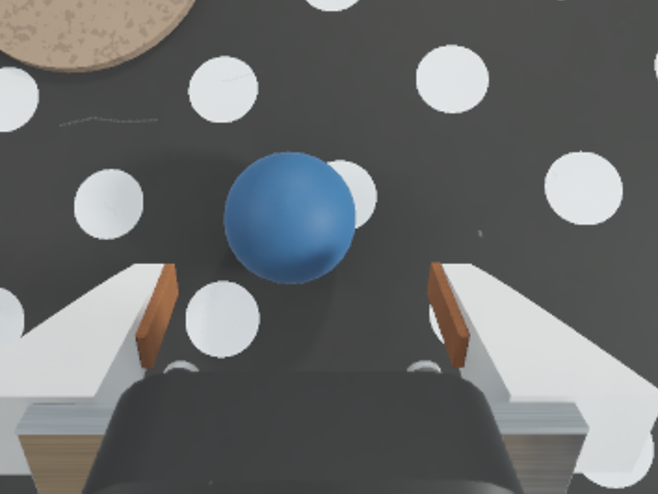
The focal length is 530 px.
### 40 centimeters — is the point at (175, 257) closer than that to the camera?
yes

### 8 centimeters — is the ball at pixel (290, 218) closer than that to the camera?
no

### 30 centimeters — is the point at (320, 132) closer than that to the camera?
yes

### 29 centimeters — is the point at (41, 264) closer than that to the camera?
yes

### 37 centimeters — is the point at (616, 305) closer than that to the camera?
yes

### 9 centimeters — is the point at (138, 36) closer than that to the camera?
no

